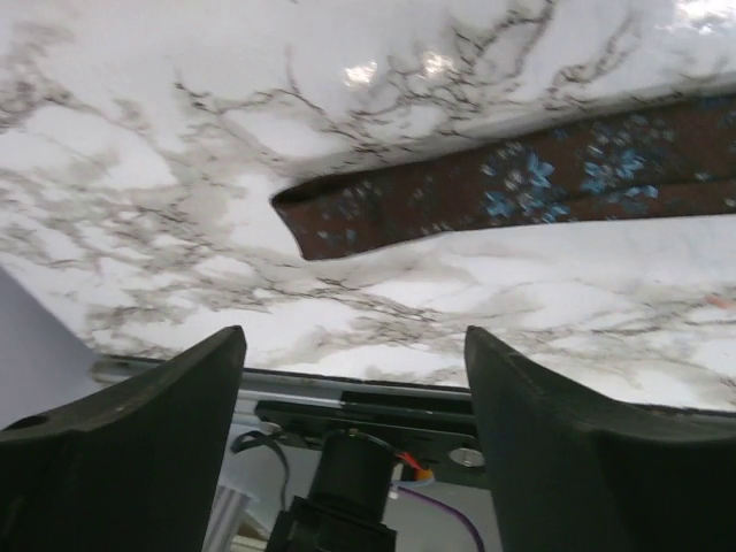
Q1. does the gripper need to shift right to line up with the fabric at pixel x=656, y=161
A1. yes

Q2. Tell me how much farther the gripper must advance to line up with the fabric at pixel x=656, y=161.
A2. The fabric at pixel x=656, y=161 is 4.7 cm ahead.

